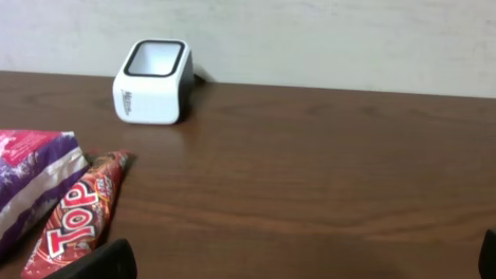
- Does the white barcode scanner miss out on being the more distant of it and the red snack packet at 78,221 from the lens?
- no
- If the image is covered over from the top downward, is the red snack packet at 78,221 hidden before the white barcode scanner?
- no
- Suppose the lens faces south horizontally: is the white barcode scanner more to the west or east of the image centre?
- east
- Suppose the white barcode scanner and the red snack packet at 78,221 traded spots. Would the white barcode scanner then be nearer the camera than the red snack packet at 78,221?
- yes
- If the robot's leftward approach in the camera view was meant to end in line with the white barcode scanner, which error did it make, overshot or stopped short?
- stopped short
